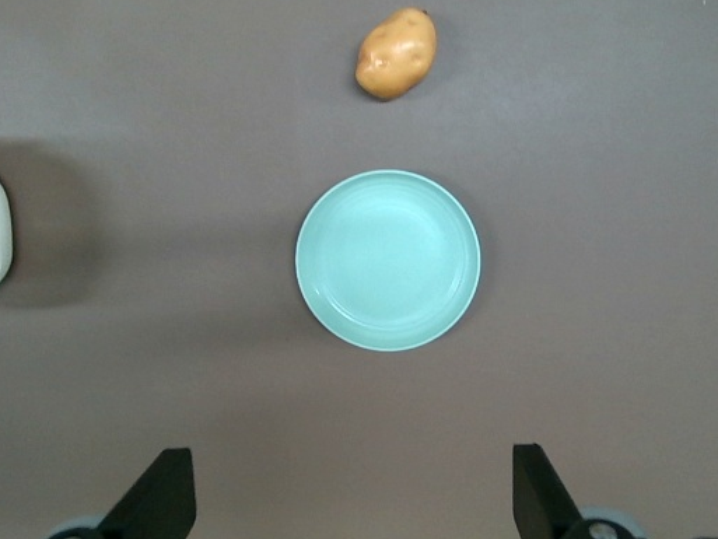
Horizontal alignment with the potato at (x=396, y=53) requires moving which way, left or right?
Right
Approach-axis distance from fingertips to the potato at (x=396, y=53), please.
389 millimetres
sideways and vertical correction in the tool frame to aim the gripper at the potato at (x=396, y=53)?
12 millimetres right, 197 millimetres up
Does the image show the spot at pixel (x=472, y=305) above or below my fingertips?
Above
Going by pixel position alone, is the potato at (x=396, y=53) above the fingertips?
Yes
